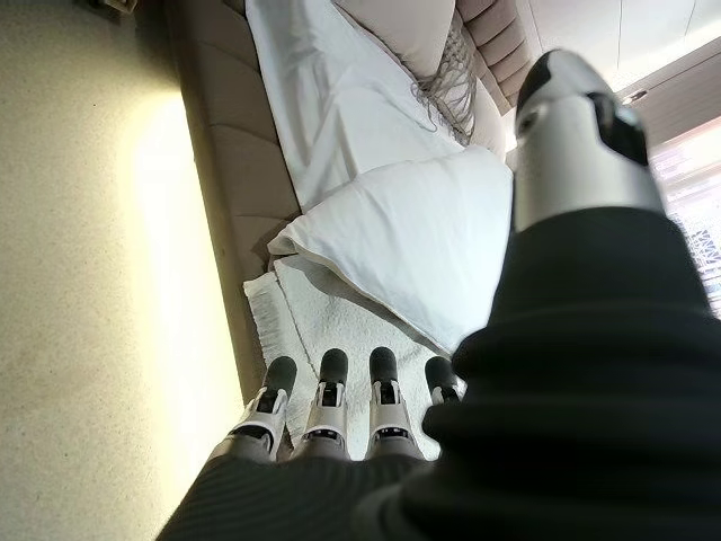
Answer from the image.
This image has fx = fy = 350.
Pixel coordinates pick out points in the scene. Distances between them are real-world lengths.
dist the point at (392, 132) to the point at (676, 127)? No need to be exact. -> 2931 millimetres.
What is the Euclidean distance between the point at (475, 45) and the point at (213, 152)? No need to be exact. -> 1568 millimetres.
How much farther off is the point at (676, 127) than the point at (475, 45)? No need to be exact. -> 925 millimetres.
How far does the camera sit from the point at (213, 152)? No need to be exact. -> 699 millimetres.
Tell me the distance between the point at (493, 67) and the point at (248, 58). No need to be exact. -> 1551 millimetres.
